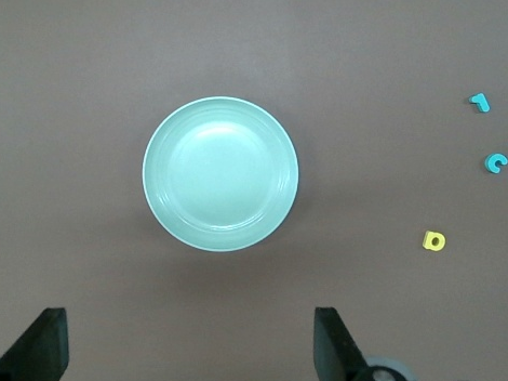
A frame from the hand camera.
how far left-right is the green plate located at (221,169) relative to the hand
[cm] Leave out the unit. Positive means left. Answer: -1.3
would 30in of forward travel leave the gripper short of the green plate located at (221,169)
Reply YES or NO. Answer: NO
